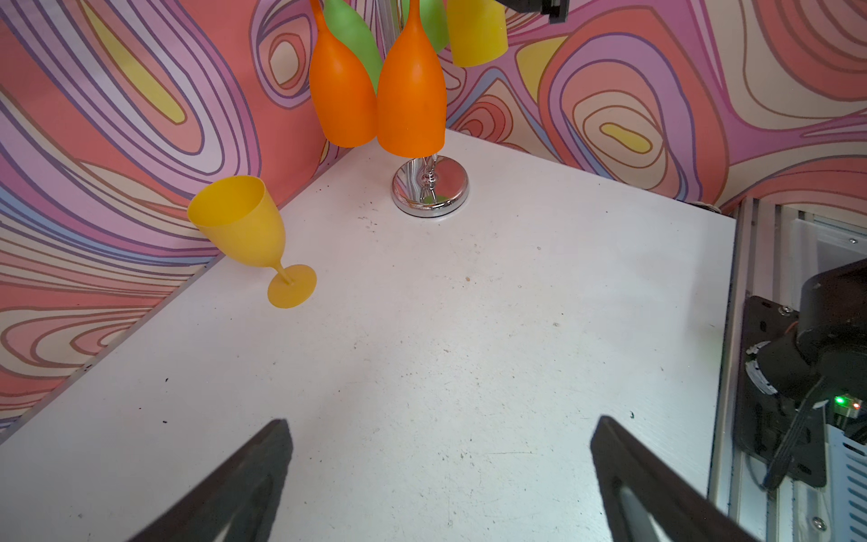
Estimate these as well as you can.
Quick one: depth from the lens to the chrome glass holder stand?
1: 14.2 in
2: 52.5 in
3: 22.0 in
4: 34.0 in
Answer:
3
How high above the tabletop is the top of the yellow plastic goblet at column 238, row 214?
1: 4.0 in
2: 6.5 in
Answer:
2
